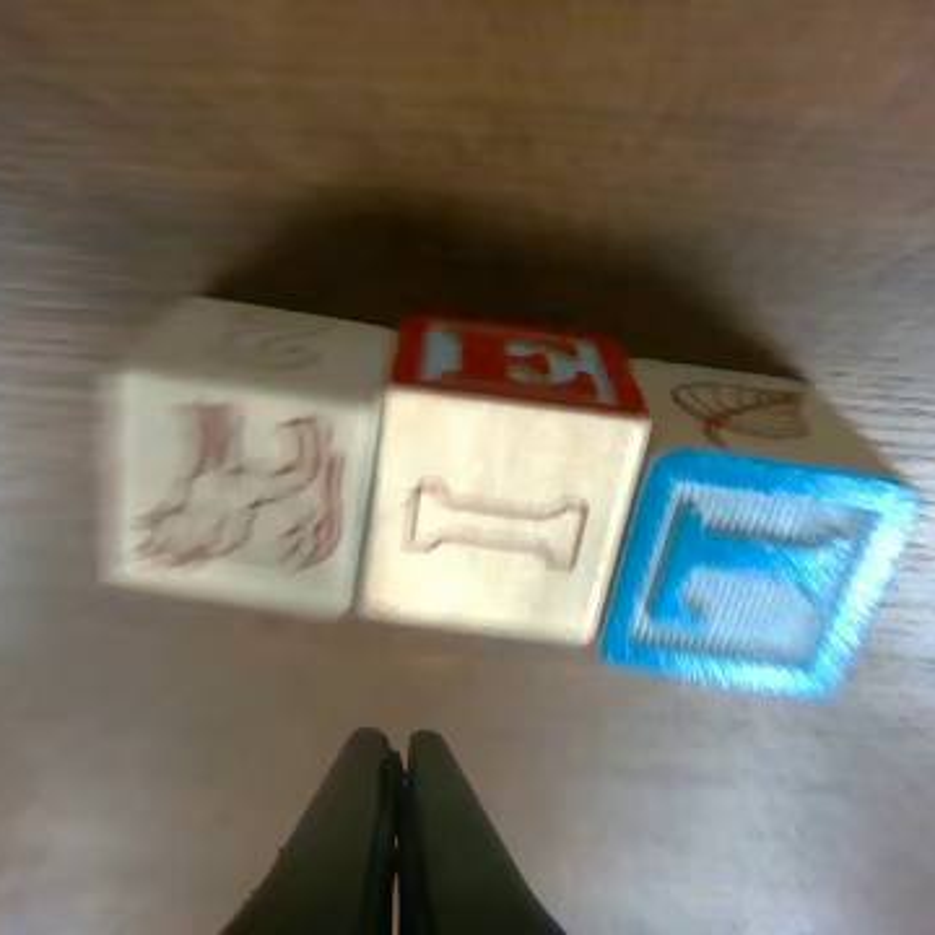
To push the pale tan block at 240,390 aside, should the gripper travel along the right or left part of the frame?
Left.
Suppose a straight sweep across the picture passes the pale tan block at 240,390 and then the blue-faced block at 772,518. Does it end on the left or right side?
Right.
